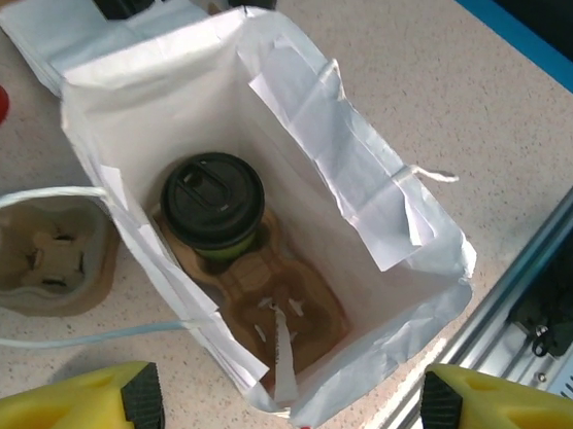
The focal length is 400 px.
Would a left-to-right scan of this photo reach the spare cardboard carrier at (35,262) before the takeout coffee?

yes

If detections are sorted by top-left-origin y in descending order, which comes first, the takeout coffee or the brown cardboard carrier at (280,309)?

the brown cardboard carrier

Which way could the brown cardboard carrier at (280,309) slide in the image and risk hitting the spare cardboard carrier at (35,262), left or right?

left

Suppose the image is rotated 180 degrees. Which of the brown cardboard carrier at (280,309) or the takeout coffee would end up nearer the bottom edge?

the takeout coffee

